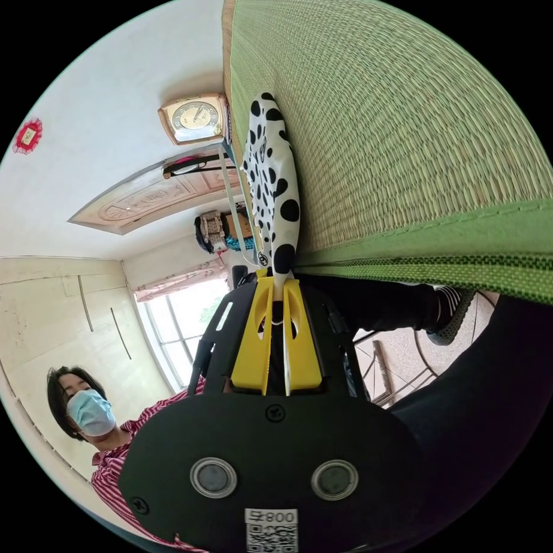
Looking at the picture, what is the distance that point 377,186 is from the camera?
83 mm

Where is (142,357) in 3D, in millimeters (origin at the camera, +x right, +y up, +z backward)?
(-2963, -1742, -2782)

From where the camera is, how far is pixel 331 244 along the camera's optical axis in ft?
0.511

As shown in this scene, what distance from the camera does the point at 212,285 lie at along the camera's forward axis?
3304 mm

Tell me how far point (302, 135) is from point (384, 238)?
16.0 centimetres

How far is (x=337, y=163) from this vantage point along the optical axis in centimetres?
11.5

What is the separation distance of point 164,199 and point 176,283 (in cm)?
182.2

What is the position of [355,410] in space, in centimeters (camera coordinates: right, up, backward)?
(2.6, -4.4, -4.2)

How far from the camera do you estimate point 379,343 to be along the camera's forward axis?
0.928 metres

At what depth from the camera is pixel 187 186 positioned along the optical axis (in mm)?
1592

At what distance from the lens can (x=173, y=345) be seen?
11.091 ft

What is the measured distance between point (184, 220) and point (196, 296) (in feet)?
5.318

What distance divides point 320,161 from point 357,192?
0.209 feet

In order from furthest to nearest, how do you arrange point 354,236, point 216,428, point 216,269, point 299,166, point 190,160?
1. point 216,269
2. point 190,160
3. point 299,166
4. point 354,236
5. point 216,428

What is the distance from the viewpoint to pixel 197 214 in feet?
7.579

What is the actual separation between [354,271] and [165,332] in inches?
170.41

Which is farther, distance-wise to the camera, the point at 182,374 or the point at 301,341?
the point at 182,374

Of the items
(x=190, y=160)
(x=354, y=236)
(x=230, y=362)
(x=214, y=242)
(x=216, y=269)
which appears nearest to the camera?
(x=230, y=362)

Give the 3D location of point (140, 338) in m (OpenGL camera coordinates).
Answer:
(-3.047, -1.350, -2.902)

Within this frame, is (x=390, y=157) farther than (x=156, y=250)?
No

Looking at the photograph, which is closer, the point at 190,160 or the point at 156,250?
the point at 190,160

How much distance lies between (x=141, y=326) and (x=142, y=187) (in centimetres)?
319.7

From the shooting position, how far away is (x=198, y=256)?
3066 mm
